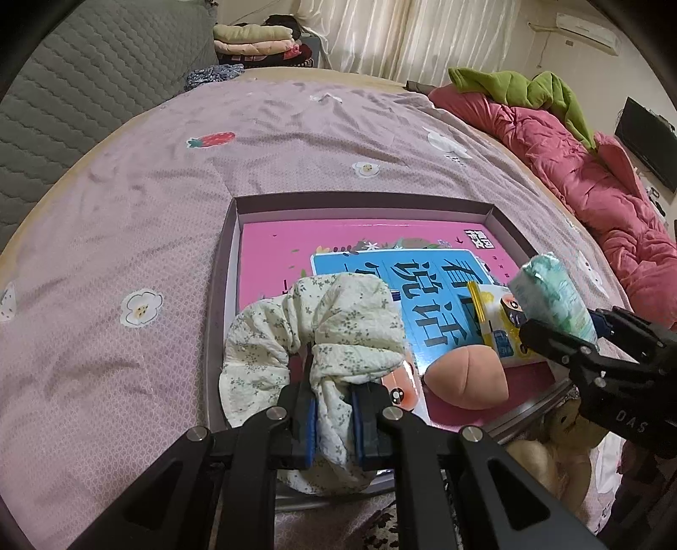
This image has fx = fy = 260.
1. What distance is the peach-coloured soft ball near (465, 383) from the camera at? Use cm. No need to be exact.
12
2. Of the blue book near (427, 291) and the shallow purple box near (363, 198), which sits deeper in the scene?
shallow purple box
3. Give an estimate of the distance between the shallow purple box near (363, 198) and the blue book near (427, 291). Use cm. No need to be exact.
11
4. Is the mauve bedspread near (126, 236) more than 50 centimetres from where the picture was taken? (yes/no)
No.
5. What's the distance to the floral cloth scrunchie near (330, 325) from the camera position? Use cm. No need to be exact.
10
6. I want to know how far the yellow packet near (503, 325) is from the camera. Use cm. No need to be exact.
17
